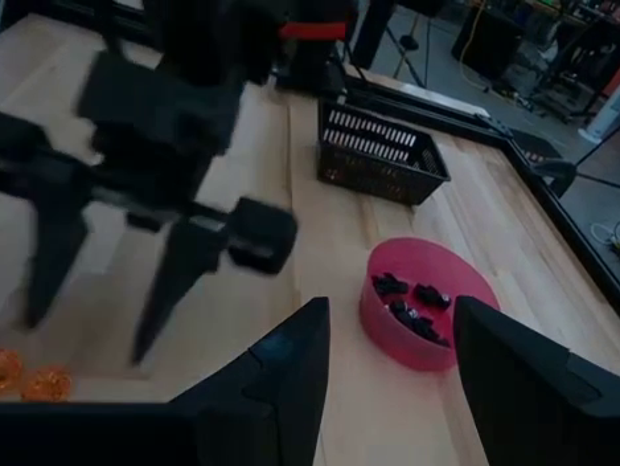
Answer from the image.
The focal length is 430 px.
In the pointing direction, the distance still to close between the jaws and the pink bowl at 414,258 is 0.269 m.
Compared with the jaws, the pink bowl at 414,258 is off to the right.
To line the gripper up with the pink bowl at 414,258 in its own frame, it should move 0.048 m right and 0.100 m down.
